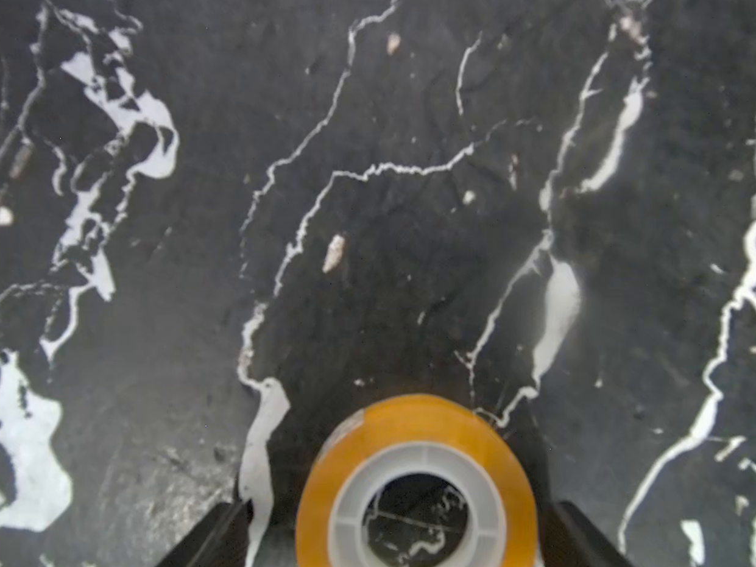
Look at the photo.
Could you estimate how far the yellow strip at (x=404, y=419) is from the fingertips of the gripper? approx. 0.025m
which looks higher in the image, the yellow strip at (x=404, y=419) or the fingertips the yellow strip at (x=404, y=419)
